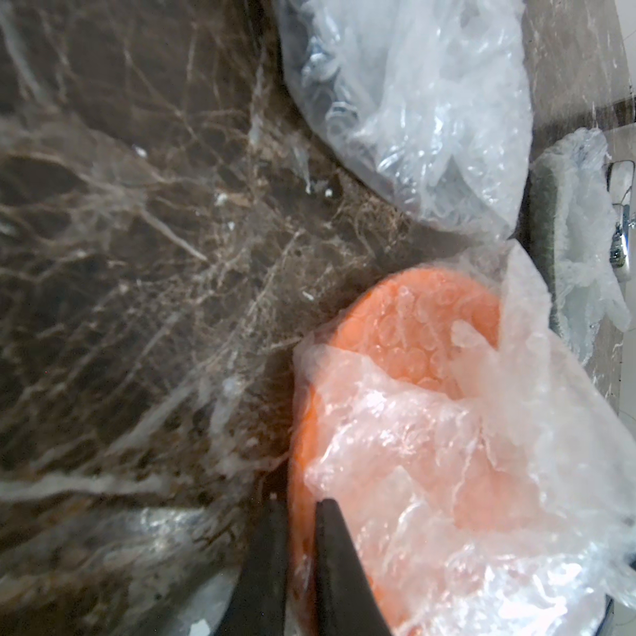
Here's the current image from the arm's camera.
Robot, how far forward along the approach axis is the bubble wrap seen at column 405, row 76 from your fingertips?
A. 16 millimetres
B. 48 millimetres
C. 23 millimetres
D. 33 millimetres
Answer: B
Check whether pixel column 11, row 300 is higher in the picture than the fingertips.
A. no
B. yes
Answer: B
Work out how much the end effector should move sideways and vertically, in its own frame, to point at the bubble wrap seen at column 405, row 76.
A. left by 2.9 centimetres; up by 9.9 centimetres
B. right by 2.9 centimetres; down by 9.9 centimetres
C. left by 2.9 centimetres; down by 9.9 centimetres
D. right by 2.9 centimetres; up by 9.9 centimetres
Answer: D
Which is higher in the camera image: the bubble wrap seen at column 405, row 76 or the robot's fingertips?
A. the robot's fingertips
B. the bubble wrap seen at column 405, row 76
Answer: B
